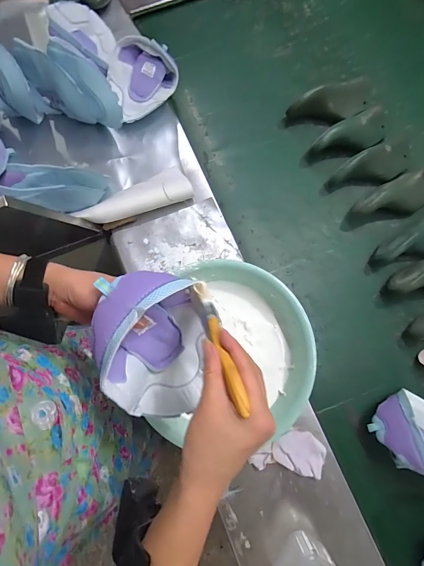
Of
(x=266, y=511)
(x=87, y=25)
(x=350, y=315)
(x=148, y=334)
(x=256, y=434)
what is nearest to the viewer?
(x=256, y=434)

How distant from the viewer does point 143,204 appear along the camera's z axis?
2.119ft

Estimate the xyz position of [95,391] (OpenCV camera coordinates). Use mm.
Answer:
(-186, 173, 490)

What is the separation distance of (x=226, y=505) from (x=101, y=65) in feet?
3.125

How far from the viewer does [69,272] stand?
1.188 feet

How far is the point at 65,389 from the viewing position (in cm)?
38.9

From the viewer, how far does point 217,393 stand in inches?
10.75

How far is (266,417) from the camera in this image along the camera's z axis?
260 millimetres

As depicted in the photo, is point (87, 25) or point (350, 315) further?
point (87, 25)

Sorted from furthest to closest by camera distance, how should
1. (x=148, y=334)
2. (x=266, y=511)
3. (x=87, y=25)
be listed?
(x=87, y=25) → (x=266, y=511) → (x=148, y=334)

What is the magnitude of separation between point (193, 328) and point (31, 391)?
0.184m

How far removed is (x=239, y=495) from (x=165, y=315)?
1.364 feet

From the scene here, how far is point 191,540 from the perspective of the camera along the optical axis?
0.237 meters

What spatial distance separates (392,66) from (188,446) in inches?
39.65

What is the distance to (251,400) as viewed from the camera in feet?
0.855

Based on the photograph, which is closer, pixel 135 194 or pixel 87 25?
pixel 135 194

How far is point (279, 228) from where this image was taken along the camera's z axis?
69.9 centimetres

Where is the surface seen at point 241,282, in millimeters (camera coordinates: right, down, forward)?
(54, 0, 572)

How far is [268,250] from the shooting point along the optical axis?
2.269 ft

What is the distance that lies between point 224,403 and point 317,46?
3.185 feet

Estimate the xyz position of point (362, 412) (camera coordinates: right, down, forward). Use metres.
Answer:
(0.305, 0.261, 0.620)

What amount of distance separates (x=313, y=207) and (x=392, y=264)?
0.716ft

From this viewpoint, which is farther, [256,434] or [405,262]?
[405,262]
